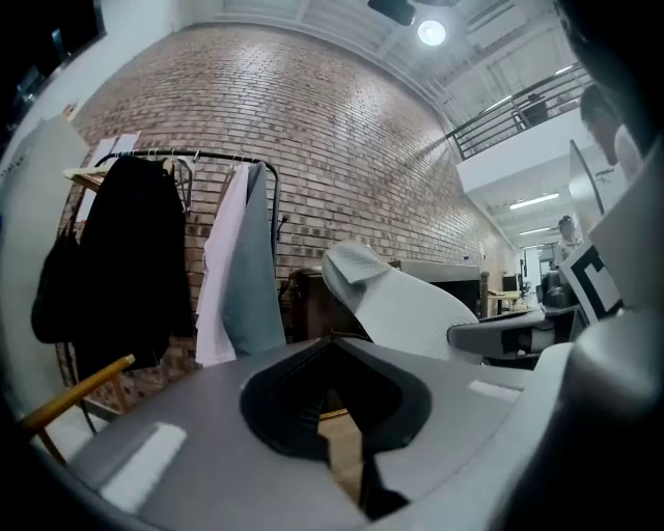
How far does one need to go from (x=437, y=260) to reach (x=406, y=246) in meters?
0.507

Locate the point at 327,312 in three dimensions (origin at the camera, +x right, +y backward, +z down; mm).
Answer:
(-14, -440, 142)

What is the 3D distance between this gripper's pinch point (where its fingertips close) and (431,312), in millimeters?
136

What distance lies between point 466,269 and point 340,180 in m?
0.933

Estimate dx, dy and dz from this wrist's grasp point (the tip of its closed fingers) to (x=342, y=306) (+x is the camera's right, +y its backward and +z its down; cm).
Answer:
(2.3, -33.5, 7.2)

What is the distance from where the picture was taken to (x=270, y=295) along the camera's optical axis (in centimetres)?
33.7

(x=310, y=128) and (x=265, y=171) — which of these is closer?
(x=265, y=171)

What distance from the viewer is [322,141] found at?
0.970 m

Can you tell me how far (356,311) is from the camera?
242 mm

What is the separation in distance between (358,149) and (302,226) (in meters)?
0.863

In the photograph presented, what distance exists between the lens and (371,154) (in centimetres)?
117.5

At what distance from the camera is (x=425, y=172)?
156.1cm

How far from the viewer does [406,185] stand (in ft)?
4.346

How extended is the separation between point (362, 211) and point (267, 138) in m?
0.798

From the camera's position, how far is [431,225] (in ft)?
4.679

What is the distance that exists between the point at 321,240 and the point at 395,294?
0.720m

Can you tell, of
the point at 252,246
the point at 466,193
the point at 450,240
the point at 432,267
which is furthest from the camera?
the point at 466,193

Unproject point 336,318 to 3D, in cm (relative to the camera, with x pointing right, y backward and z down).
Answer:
(1.3, -43.9, 16.1)

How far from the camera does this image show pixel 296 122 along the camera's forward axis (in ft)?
2.932

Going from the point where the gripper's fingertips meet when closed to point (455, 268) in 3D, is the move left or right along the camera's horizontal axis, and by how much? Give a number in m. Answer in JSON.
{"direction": "right", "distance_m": 0.578}

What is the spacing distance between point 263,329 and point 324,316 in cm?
18.3

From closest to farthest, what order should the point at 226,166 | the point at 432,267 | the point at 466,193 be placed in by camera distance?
1. the point at 432,267
2. the point at 226,166
3. the point at 466,193

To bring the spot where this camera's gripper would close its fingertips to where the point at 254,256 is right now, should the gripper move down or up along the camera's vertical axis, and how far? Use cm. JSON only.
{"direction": "up", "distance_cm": 6.9}

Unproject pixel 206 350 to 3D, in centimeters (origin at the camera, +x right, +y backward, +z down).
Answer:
(-25.9, -24.8, 17.9)

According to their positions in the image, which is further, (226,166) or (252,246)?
(226,166)

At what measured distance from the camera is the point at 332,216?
3.084 feet

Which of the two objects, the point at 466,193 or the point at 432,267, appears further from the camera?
the point at 466,193
